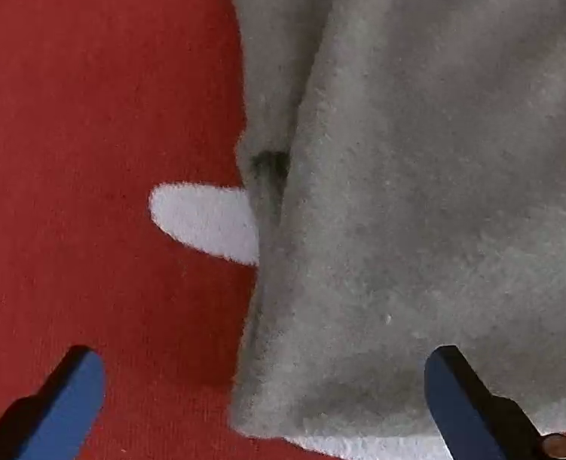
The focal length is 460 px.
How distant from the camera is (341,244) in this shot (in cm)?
15.5

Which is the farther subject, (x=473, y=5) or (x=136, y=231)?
(x=473, y=5)

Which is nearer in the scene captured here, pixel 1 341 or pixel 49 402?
pixel 49 402

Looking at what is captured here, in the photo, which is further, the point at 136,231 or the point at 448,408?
the point at 136,231

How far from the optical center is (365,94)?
164 mm

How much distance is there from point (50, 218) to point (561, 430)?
0.216m

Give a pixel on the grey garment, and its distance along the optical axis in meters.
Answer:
(524,178), 0.167 meters

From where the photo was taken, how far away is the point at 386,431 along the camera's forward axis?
0.478ft

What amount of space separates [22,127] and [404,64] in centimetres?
15.7

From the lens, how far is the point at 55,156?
0.542ft

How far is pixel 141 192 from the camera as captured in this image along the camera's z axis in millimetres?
163

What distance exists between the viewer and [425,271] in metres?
0.156

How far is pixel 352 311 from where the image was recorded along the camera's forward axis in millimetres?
152

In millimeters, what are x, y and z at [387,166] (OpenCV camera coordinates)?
(37, -23, 162)

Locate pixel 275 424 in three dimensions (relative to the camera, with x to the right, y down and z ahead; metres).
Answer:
(-0.002, 0.064, 0.143)

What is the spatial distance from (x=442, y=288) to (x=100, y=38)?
0.560 ft

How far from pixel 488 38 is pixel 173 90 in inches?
5.46

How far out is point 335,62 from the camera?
164mm
